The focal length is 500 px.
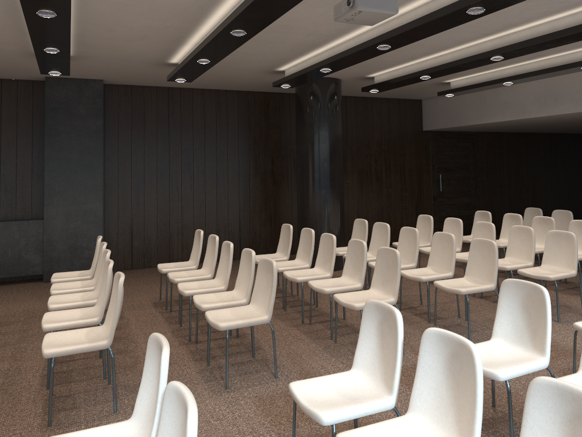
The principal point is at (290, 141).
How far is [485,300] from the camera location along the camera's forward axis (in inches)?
242

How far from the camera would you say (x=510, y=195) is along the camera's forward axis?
39.6ft

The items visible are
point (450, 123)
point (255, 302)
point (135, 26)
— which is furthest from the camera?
point (450, 123)

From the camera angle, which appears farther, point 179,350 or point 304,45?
point 304,45

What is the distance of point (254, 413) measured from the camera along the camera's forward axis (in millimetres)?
3409

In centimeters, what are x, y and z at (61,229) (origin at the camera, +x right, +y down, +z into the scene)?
(-354, 135, 769)

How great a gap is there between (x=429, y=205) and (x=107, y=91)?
7095 millimetres

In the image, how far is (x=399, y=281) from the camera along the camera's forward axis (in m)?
4.52

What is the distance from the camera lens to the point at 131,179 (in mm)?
8527

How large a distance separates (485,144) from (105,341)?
10.3 metres

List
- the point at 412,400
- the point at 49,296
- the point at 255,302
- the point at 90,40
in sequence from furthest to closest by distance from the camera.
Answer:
the point at 49,296 > the point at 90,40 > the point at 255,302 > the point at 412,400

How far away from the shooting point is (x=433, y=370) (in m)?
2.37

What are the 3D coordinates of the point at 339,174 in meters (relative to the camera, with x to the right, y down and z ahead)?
(0.79, 0.54, 8.22)

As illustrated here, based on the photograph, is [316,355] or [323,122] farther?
[323,122]

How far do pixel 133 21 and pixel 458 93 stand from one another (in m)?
5.87

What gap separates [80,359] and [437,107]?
8.44m

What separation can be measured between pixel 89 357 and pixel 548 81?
25.2 ft

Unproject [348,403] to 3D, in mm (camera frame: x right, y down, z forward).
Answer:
(295, 1334, 2543)

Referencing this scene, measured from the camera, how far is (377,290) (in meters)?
4.78

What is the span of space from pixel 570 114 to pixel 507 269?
137 inches

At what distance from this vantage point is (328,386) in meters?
2.76

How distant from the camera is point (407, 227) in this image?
6366mm

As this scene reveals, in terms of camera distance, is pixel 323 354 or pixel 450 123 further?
pixel 450 123
